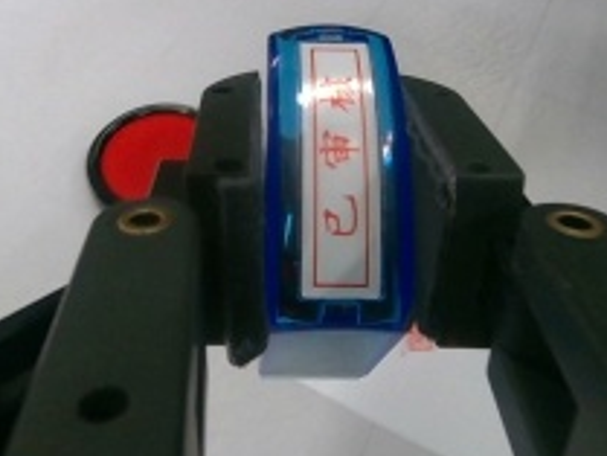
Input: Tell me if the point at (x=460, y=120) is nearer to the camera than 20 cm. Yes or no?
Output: yes
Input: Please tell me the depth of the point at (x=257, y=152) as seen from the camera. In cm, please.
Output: 9.2
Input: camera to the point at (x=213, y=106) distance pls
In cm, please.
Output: 10.2
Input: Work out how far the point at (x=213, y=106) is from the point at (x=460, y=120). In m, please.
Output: 0.040
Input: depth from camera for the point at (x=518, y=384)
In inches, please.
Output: 3.3
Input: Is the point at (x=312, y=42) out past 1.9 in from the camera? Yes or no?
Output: yes
